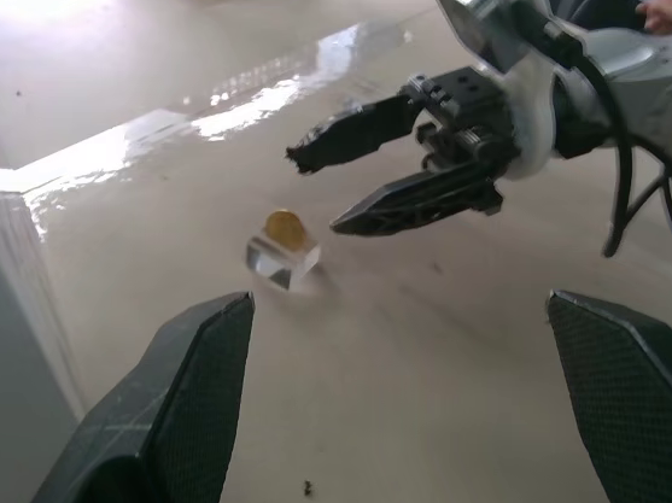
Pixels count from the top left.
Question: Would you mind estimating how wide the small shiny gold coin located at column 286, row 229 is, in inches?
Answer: Approx. 0.9 in

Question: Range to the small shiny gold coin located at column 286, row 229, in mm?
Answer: Approx. 247 mm

